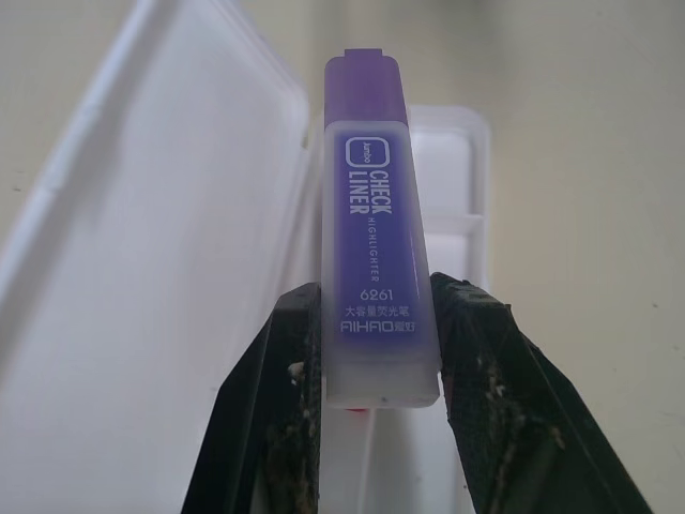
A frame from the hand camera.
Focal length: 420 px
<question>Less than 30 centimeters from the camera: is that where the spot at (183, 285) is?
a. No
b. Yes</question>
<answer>b</answer>
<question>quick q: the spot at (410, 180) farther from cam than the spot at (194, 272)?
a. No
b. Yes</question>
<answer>a</answer>
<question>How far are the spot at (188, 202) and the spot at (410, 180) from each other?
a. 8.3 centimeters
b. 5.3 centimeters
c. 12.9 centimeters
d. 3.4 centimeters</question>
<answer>a</answer>
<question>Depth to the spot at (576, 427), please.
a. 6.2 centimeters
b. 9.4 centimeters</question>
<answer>a</answer>
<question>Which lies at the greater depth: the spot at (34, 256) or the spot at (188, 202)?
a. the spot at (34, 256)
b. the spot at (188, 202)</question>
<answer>b</answer>
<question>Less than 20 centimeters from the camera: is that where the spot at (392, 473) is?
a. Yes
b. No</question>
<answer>a</answer>
